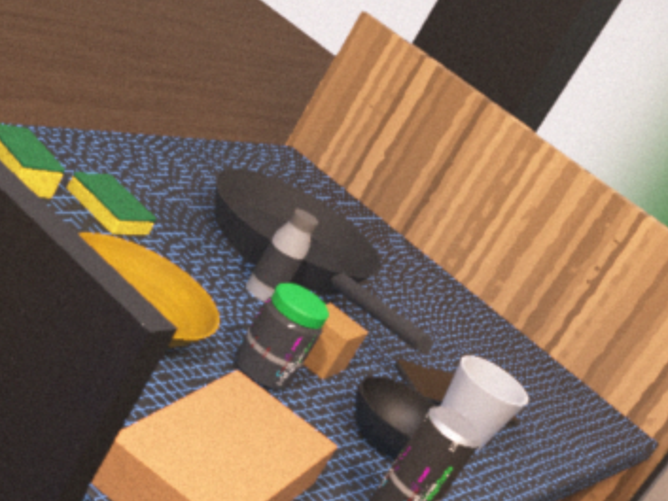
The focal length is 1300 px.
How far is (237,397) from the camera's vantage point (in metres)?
1.165

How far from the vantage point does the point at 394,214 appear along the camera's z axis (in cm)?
198.5

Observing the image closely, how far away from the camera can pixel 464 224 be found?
75.73 inches

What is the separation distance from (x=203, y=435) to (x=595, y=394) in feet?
2.865

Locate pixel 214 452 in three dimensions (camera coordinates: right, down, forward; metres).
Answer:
(-0.098, 0.167, 1.064)

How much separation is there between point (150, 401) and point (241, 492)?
179mm

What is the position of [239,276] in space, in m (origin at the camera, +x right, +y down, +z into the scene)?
(-0.111, 0.031, 1.525)

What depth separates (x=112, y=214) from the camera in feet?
4.726

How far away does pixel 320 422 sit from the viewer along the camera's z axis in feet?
4.310

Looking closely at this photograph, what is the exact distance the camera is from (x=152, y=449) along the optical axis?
1.019 metres

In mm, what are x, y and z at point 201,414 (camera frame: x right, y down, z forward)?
(-113, 141, 1106)

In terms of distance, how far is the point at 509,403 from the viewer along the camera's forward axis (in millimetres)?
1399

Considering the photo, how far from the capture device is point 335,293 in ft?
5.365

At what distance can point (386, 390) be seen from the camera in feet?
4.537
